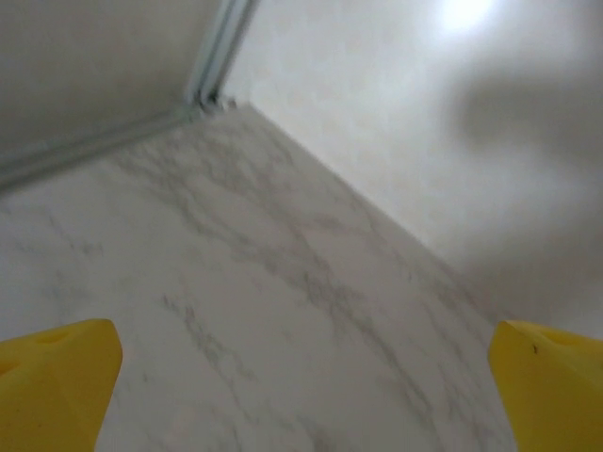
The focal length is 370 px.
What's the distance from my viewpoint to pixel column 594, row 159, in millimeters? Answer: 400 mm
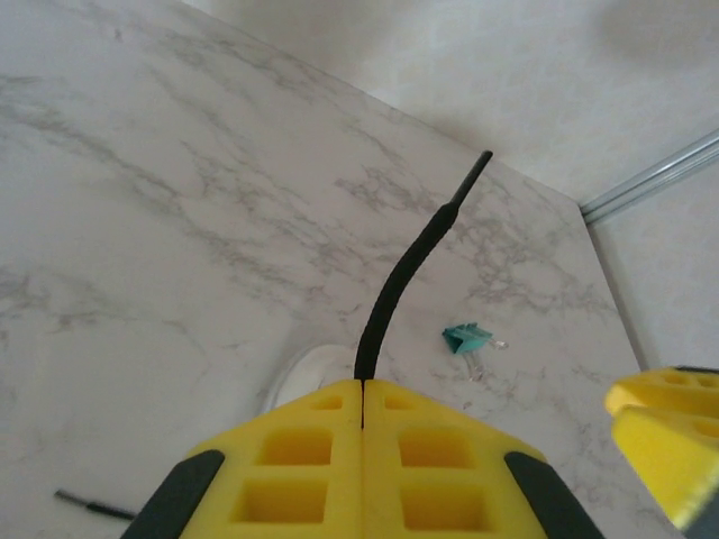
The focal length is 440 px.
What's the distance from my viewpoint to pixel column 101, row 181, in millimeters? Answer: 316 mm
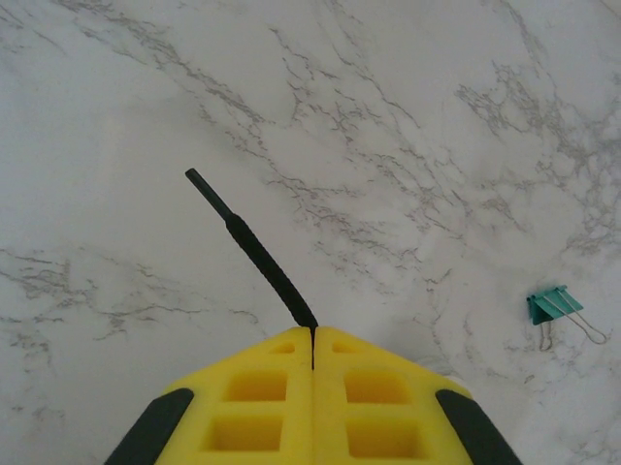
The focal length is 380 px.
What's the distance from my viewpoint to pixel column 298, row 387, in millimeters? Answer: 66 mm
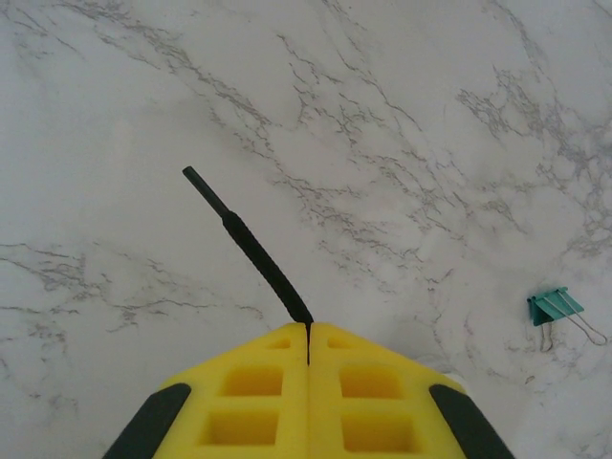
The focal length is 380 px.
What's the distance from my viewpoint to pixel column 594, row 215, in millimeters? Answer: 393 mm
